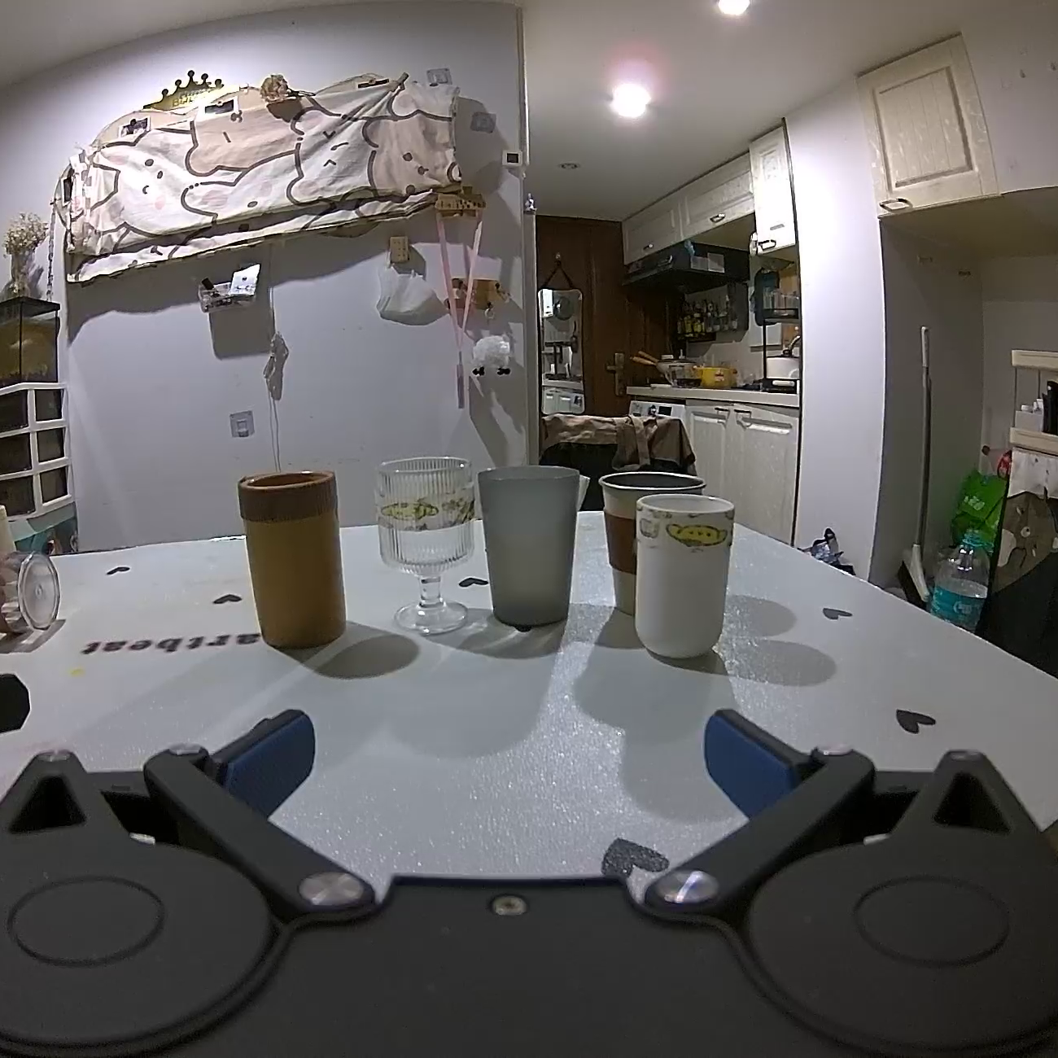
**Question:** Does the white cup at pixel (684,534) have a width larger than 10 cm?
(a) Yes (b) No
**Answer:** b

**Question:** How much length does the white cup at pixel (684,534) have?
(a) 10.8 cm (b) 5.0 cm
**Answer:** a

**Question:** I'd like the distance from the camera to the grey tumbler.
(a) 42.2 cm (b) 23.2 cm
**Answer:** a

